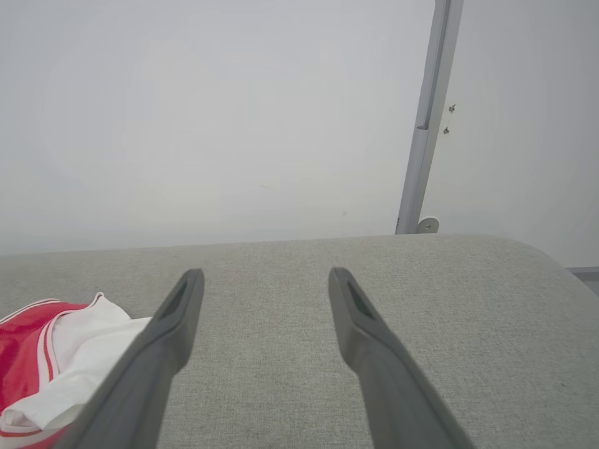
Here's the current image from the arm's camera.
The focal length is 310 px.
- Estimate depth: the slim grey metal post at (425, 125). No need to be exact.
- 0.60 m from the camera.
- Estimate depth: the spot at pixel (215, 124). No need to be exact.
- 0.50 m from the camera.
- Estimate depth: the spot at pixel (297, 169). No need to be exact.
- 0.55 m from the camera.
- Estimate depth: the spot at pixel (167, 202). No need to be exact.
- 0.56 m from the camera.
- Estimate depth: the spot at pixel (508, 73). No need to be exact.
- 0.56 m from the camera.
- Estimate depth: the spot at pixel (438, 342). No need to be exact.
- 0.30 m from the camera.
